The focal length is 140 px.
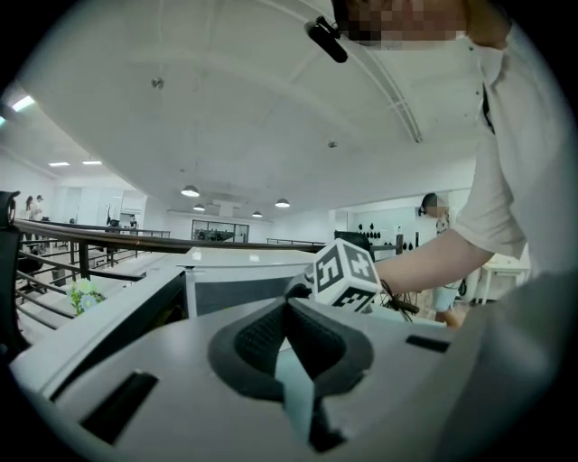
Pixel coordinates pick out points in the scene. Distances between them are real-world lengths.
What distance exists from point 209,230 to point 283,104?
568.0 centimetres

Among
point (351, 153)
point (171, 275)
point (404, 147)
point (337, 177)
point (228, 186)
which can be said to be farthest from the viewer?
point (228, 186)

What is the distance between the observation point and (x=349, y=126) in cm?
242.7

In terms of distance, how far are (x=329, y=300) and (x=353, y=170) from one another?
14.096ft

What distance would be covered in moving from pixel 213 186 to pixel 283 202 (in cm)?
294.4

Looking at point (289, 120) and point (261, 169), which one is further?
point (261, 169)

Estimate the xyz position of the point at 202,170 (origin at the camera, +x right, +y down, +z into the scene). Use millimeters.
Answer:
(-2825, -1981, 3882)

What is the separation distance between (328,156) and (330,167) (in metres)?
0.540

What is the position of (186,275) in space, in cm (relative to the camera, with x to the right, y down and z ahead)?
(-17.2, 7.7, 19.4)

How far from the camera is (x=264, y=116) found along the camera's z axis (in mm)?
2350

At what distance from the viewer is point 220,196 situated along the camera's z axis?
574.1cm

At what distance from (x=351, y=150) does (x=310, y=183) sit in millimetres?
2048

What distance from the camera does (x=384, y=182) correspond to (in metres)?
2.912

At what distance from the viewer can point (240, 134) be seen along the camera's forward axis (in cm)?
278.3

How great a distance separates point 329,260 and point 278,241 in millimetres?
6003

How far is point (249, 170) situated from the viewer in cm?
420.5

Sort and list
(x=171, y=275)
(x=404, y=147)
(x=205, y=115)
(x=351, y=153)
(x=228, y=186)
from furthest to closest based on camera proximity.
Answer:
(x=228, y=186) → (x=351, y=153) → (x=404, y=147) → (x=205, y=115) → (x=171, y=275)

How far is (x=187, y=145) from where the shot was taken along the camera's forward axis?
8.870ft

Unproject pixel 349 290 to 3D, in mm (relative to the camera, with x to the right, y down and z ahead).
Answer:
(70, 67, 138)

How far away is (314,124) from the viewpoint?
2.518m

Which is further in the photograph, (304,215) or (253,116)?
(304,215)

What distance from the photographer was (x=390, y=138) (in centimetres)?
246.0

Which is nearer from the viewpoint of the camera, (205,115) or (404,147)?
(205,115)
